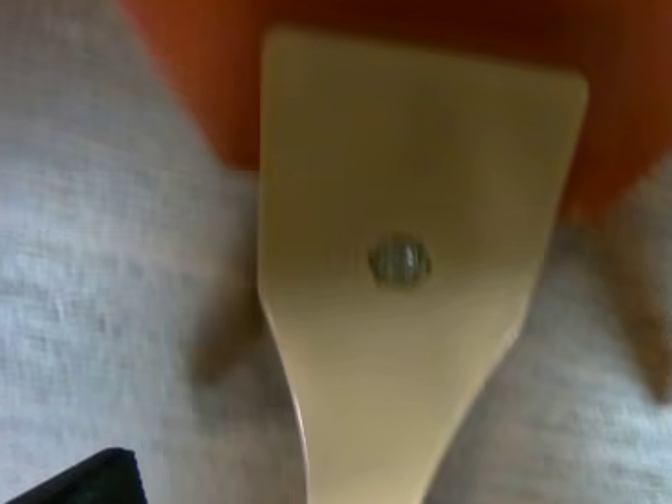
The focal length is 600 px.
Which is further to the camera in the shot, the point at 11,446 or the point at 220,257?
the point at 11,446

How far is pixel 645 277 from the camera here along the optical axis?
0.276ft

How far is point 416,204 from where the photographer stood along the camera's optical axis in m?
0.066

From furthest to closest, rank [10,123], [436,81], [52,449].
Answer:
[52,449]
[10,123]
[436,81]

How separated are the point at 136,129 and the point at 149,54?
11 millimetres

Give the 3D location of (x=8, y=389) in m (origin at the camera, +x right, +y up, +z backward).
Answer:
(-0.057, -0.024, -0.114)

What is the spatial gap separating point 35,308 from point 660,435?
10.9 cm

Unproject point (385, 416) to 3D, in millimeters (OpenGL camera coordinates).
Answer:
(7, -23, -81)

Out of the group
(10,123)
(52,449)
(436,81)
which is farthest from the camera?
(52,449)

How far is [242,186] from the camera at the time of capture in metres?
0.088

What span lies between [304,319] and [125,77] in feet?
0.131

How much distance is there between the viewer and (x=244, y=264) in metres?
0.094

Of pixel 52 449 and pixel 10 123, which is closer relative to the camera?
pixel 10 123

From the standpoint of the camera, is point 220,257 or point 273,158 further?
point 220,257

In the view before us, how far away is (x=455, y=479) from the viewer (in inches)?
4.31

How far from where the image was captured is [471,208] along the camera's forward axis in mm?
65

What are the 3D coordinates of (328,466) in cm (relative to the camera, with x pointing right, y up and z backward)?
(-0.1, -3.1, -8.7)

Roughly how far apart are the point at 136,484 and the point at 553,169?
0.081 meters

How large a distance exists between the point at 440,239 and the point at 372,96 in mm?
18

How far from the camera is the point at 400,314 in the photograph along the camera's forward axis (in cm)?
7.3

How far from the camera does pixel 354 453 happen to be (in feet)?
0.280

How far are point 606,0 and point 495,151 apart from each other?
0.93 inches

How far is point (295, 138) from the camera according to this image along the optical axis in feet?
0.213
